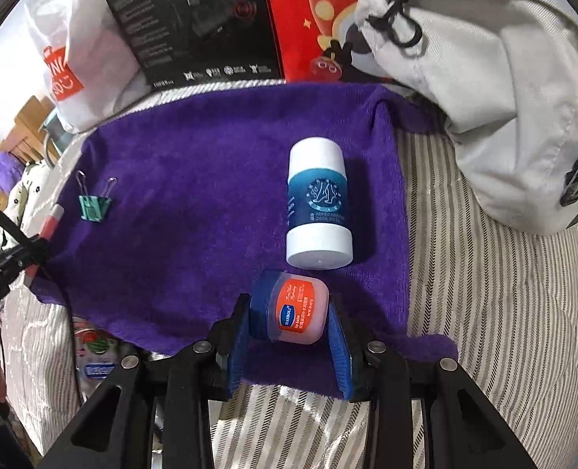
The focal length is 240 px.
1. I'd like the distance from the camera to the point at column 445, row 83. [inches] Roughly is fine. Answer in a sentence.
The z-distance from the camera to the point at column 445, row 83 is 4 inches.
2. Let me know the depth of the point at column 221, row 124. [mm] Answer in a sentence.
The range from the camera to the point at column 221, row 124 is 207 millimeters.
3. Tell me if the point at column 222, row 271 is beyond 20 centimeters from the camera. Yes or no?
No.
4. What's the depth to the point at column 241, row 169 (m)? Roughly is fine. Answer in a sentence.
The camera sees the point at column 241, row 169 at a depth of 0.19 meters.
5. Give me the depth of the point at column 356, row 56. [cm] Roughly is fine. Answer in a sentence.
The distance from the camera to the point at column 356, row 56 is 18 centimeters.
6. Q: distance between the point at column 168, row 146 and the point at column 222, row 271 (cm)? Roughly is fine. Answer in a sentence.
The estimated distance from the point at column 222, row 271 to the point at column 168, row 146 is 15 centimeters.
